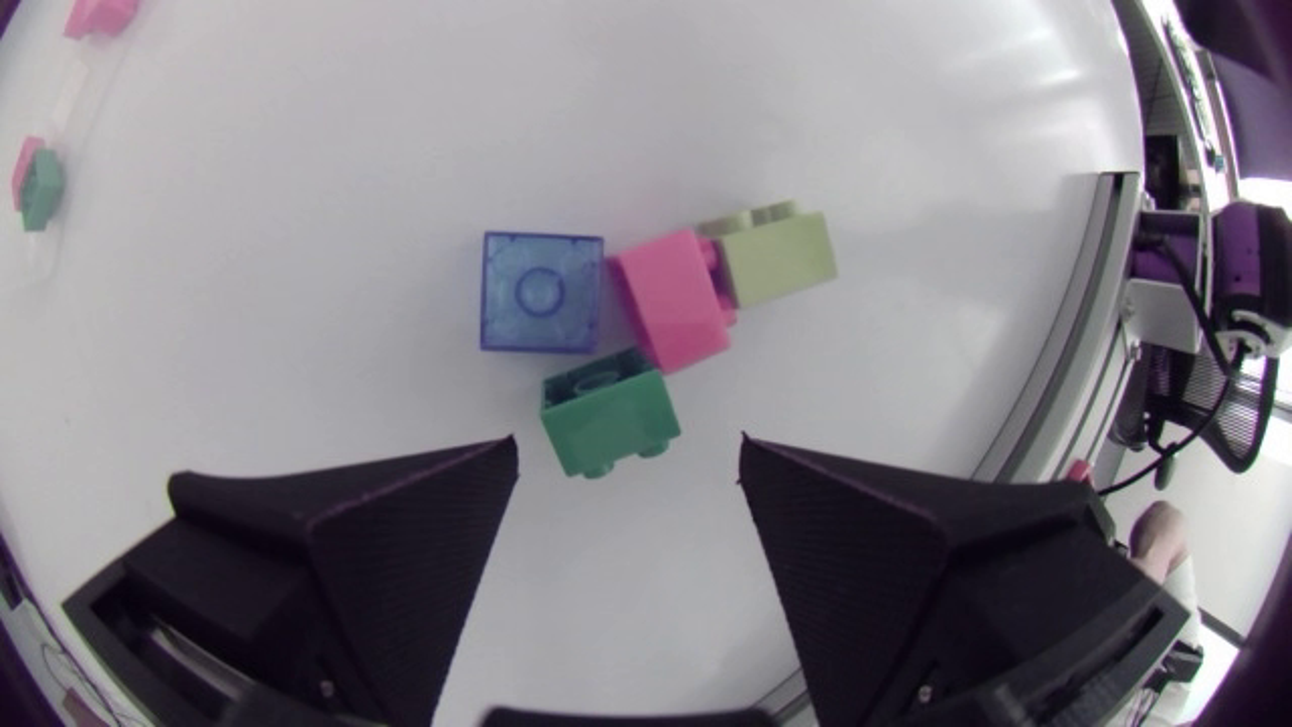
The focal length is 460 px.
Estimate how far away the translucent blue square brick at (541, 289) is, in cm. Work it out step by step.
Actual span ≈ 3.0 cm
Endpoints: (539, 350), (544, 235)
Apparent span = √((544 - 539)² + (350 - 235)²) = 115 px
Depth = focal length × actual span / apparent span = 460 × 3.0 / 115 = 12.0 cm
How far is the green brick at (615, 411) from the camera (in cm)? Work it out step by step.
Actual span ≈ 3.1 cm
Endpoints: (549, 436), (667, 393)
Apparent span = √((667 - 549)² + (436 - 393)²) = 126 px
Depth = focal length × actual span / apparent span = 460 × 3.1 / 126 = 11.3 cm
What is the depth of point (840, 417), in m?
0.158
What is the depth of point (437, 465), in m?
0.070
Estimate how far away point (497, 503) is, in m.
0.092
